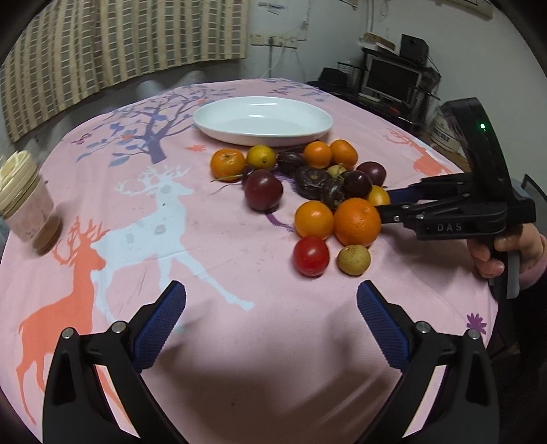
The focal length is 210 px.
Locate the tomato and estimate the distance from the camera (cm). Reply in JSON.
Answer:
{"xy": [310, 257], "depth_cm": 15.3}

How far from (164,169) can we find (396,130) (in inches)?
20.50

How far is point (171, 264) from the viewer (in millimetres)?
162

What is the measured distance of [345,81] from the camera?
109.0cm

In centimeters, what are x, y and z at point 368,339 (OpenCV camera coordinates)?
(7.2, 8.4, 12.6)

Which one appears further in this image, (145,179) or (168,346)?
(145,179)

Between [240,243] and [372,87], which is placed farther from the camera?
[372,87]

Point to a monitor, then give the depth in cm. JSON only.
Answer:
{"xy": [392, 80], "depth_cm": 105.1}

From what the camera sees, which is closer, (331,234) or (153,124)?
(331,234)

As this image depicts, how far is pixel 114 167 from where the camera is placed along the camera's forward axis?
0.855 ft

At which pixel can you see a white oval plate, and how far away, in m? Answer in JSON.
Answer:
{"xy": [263, 120], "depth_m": 0.382}

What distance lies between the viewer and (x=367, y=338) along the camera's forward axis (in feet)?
0.414

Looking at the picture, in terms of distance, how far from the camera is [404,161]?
0.319 metres

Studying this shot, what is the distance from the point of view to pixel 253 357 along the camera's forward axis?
119 mm

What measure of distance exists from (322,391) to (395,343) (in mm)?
74

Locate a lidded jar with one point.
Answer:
(23,201)

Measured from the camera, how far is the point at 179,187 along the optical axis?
0.233 meters

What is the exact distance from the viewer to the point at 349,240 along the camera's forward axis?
0.174 metres

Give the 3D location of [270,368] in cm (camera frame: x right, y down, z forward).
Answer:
(0.0, 9.3, 11.4)

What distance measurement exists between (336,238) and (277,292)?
7.8cm

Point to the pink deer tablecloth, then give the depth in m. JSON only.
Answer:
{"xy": [218, 245], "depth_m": 0.180}

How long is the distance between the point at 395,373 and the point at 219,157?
271 millimetres
